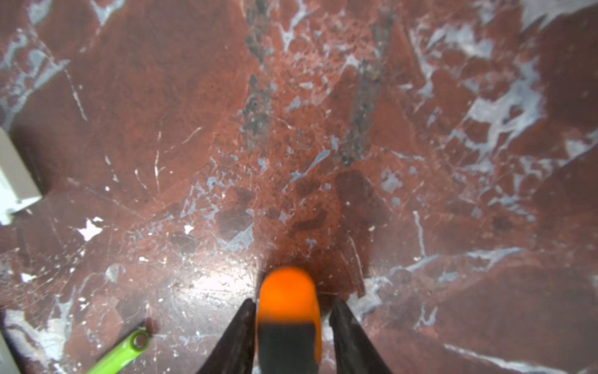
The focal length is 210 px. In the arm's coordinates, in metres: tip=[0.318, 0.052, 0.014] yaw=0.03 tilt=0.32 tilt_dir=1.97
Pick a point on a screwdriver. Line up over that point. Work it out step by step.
Screwdriver: at (288, 288)
Where the gripper would land: (288, 308)
Gap right in the image ≈ 0.002 m
Gap up in the image ≈ 0.018 m
Image right, in the arm's axes = (cos(yaw), sin(yaw)) = (cos(0.03), sin(0.03)) = (1.000, 0.030)
Image up, in the arm's axes = (-sin(yaw), cos(yaw)) = (-0.030, 1.000)
Move = gap right * image right + gap up * image up = 0.002 * (1.000, 0.030) + 0.018 * (-0.030, 1.000) = (0.001, 0.018) m
Goal = tip + move = (0.318, 0.052) + (0.001, 0.018) = (0.319, 0.070) m
Length of the move = sqrt(0.001^2 + 0.018^2) = 0.018 m
Lined up before the move (within 0.02 m)? 0.018 < 0.02, so yes
